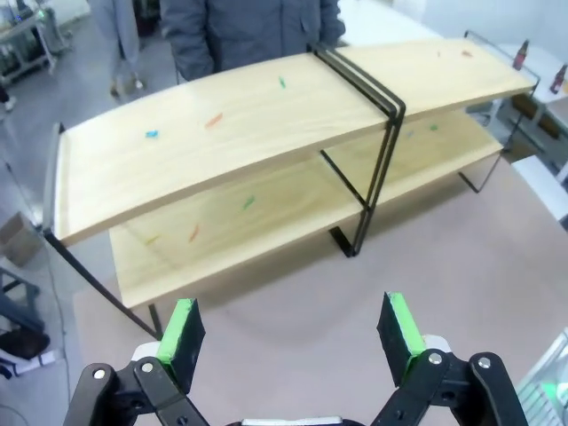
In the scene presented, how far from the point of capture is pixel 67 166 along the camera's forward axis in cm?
33.5

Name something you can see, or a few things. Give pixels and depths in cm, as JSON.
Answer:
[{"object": "top board", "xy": [267, 116], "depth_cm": 36.9}]

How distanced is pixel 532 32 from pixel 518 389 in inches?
100.39

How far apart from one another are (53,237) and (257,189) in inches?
13.27

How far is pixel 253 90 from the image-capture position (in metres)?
0.403

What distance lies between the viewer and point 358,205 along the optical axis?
51.7 centimetres

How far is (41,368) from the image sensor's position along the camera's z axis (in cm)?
118.5

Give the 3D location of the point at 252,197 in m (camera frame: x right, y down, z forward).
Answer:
(-0.052, -0.033, 0.529)

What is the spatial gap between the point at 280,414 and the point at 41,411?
148.7cm

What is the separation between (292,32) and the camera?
76.5cm

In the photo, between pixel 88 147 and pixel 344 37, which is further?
pixel 344 37

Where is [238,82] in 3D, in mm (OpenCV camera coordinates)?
(-63, -187, 415)

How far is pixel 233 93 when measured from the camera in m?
0.398

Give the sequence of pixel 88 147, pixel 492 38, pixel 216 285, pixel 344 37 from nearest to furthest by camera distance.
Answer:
pixel 88 147, pixel 216 285, pixel 344 37, pixel 492 38

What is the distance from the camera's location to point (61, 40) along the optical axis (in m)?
2.734

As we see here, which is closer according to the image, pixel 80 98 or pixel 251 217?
pixel 251 217

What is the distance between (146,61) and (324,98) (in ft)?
9.415

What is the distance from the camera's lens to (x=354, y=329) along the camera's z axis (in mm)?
556
